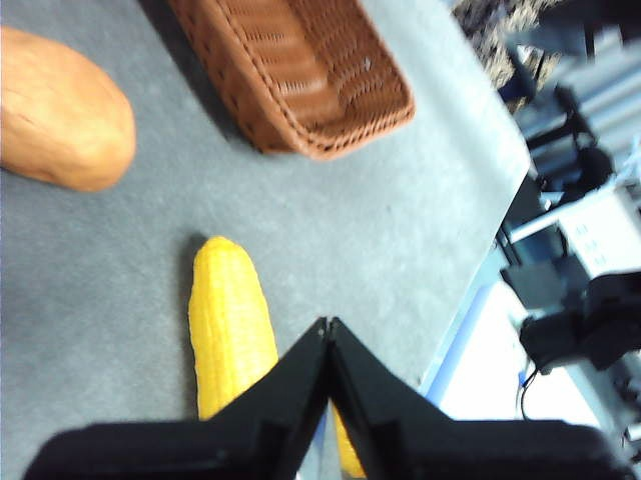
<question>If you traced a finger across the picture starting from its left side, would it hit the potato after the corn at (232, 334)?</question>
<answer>No.</answer>
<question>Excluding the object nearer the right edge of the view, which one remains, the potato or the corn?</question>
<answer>The potato.</answer>
